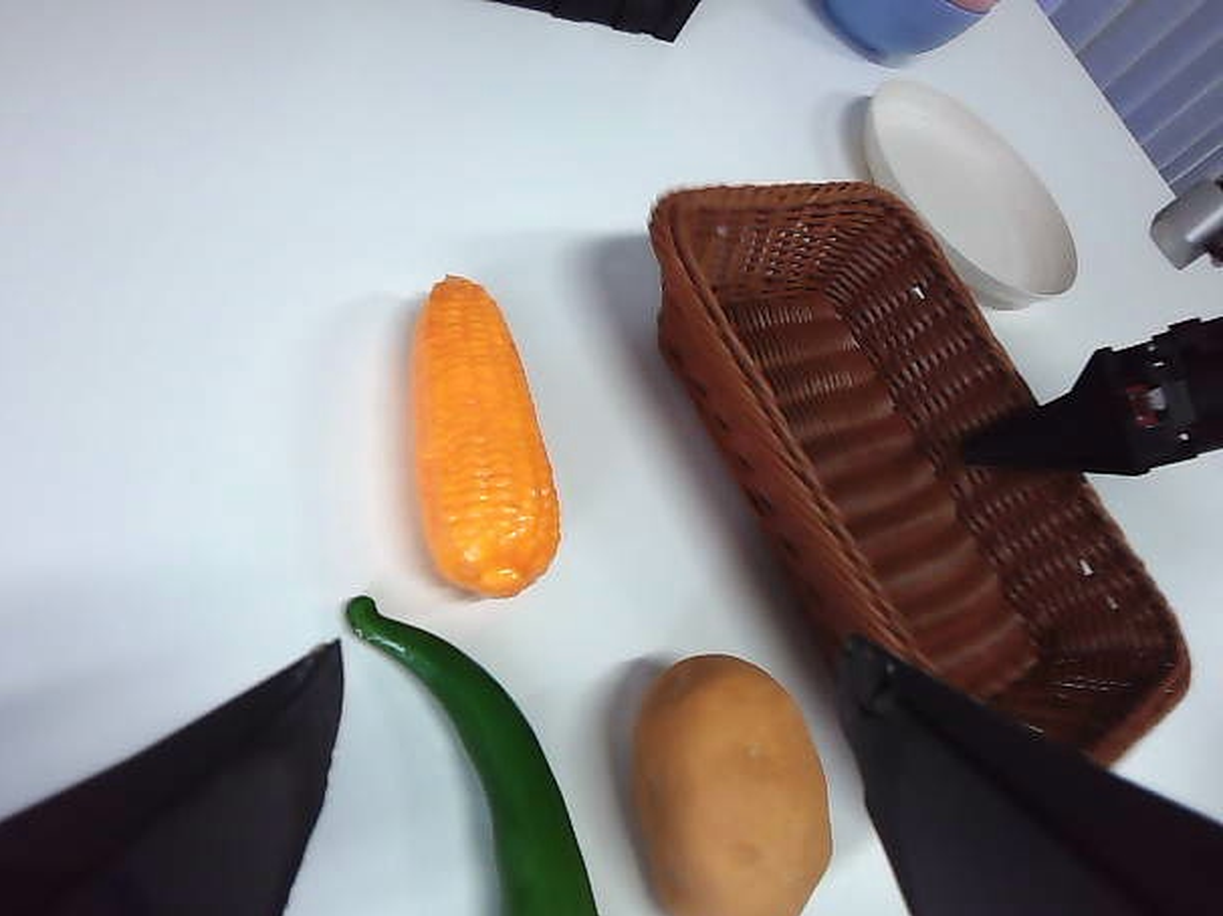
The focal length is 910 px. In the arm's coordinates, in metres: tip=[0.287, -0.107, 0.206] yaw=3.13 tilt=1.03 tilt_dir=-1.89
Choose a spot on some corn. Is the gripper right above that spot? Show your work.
Corn: at (481, 434)
Going straight down, the gripper lands at: (304, 901)
Error right in the image ≈ 0.025 m
Error up in the image ≈ 0.145 m
Image right, in the arm's axes = (cos(yaw), sin(yaw)) = (cos(3.13), sin(3.13)) = (-1.000, 0.012)
Image up, in the arm's axes = (-sin(yaw), cos(yaw)) = (-0.012, -1.000)
Move = error right · image right + error up · image up = 0.025 · (-1.000, 0.012) + 0.145 · (-0.012, -1.000) = (-0.027, -0.145) m
Goal = tip + move = (0.287, -0.107) + (-0.027, -0.145) = (0.260, -0.252) m
Distance to move = √((-0.027)² + (-0.145)²) = 0.147 m
Lined up (within 0.02 m)? 0.147 ≥ 0.02, so no
